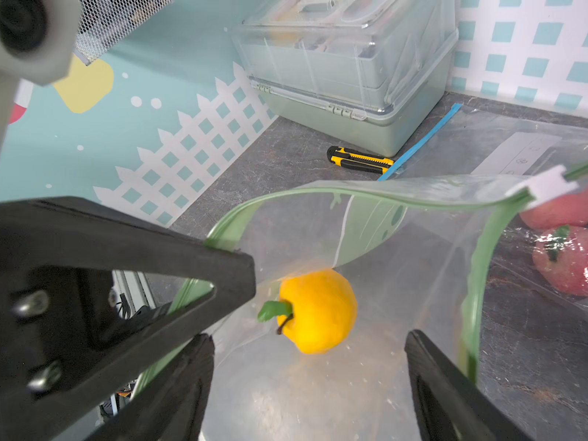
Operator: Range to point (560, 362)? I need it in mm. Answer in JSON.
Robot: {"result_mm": 251}
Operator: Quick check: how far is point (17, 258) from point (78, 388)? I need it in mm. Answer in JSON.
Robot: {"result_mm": 42}
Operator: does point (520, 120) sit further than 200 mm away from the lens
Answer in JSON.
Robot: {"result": true}
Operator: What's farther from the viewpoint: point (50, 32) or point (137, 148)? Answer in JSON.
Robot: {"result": "point (137, 148)"}
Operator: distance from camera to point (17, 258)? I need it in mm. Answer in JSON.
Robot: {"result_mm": 75}
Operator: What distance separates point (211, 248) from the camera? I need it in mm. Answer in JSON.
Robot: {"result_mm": 99}
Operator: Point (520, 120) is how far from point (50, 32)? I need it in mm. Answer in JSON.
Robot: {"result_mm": 568}
